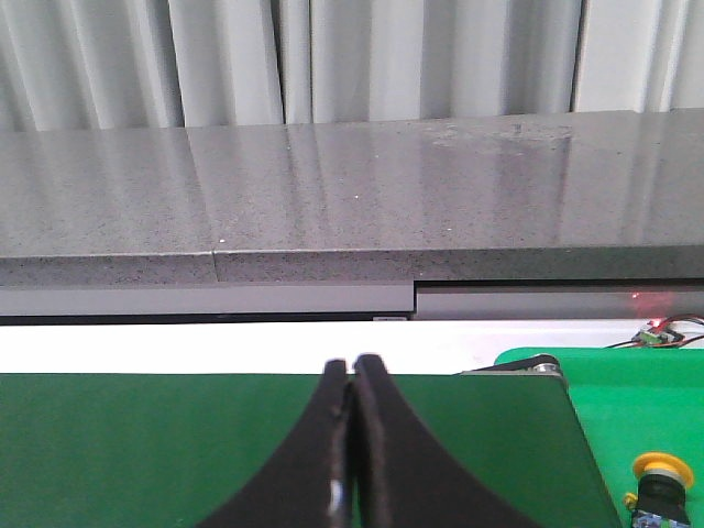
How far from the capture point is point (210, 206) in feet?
2.390

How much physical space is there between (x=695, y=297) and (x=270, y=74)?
87.1 centimetres

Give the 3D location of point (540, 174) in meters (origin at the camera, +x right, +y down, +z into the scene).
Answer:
(0.272, -0.109, 0.770)

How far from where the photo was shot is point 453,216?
0.651 m

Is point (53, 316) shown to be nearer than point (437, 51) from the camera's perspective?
Yes

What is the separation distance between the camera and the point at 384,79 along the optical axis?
115.1cm

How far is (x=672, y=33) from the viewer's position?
1.016 m

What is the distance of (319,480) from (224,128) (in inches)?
45.12

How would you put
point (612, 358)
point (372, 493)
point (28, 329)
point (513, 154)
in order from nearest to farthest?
point (372, 493) < point (612, 358) < point (28, 329) < point (513, 154)

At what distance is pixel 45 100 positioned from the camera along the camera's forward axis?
120.6 cm

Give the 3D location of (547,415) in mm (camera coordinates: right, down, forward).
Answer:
(140, 116, 385)

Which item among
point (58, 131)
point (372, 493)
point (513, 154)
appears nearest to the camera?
point (372, 493)

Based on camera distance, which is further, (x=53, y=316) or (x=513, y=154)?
(x=513, y=154)

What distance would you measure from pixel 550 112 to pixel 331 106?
1.492ft

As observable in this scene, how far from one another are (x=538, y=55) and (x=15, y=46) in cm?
108.0

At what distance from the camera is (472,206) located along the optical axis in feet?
2.218

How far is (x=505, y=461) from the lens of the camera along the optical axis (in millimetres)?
351

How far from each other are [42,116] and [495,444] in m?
1.227

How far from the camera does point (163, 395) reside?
1.402 feet

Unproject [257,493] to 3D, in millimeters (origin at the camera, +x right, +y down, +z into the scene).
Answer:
(-11, 30, 67)

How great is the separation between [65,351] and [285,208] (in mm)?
304

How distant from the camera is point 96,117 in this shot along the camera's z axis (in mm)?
1220
